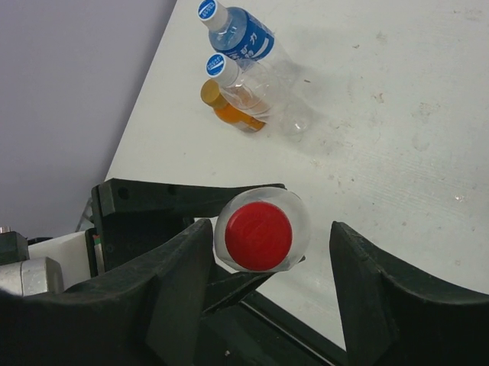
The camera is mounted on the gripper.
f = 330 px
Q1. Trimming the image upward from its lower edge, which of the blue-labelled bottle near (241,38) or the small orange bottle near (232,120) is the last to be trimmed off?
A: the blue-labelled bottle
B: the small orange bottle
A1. A

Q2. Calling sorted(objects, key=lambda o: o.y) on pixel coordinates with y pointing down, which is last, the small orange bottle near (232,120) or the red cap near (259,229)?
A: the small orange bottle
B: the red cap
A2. B

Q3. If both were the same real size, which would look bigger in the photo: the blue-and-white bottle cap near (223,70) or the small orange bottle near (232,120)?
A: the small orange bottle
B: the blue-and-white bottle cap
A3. B

